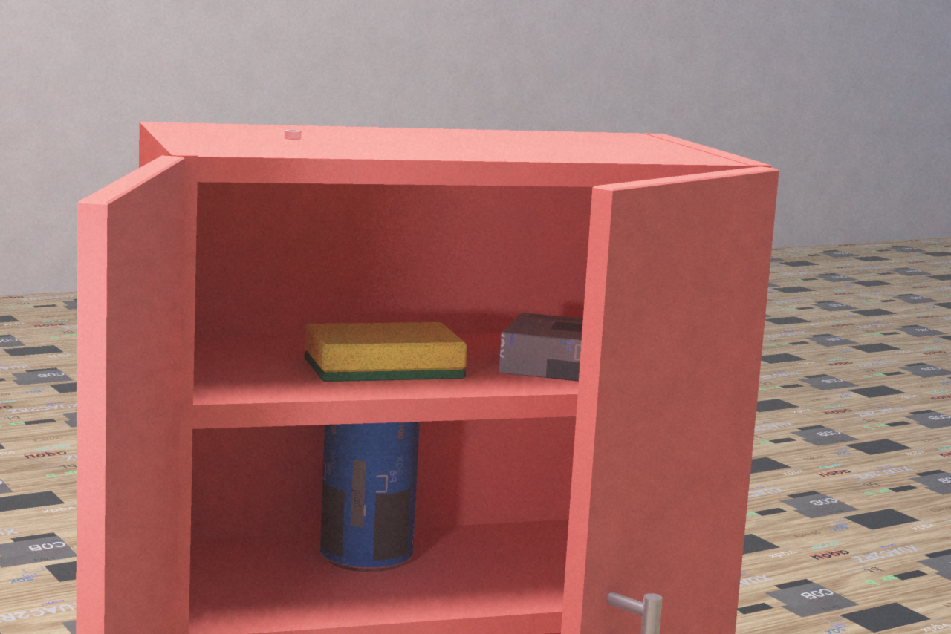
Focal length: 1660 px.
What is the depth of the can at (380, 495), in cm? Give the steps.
Physical span ≈ 6.4 cm
Endpoints: (322, 494), (415, 497)
Apparent span = √((415 − 322)² + (497 − 494)²) = 93 px
Depth = focal length × physical span / apparent span = 1660 × 6.4 / 93 = 114.2 cm
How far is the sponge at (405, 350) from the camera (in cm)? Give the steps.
Physical span ≈ 10.8 cm
Endpoints: (304, 352), (466, 350)
Apparent span = √((466 − 304)² + (352 − 350)²) = 162 px
Depth = focal length × physical span / apparent span = 1660 × 10.8 / 162 = 110.7 cm
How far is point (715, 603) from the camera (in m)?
1.100
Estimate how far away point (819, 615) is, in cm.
194.9
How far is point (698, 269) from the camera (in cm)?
100.7
